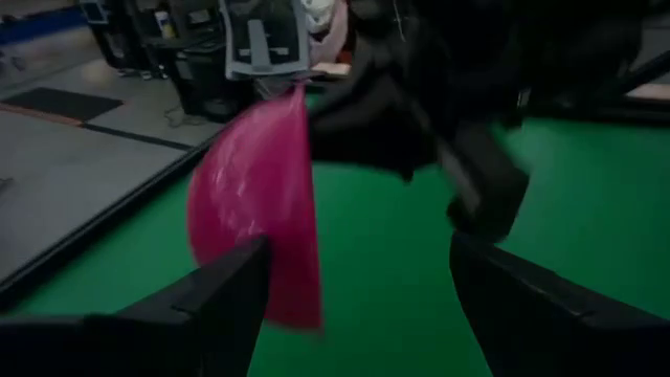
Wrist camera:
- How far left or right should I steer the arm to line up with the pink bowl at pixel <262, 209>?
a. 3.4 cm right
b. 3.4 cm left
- b. 3.4 cm left
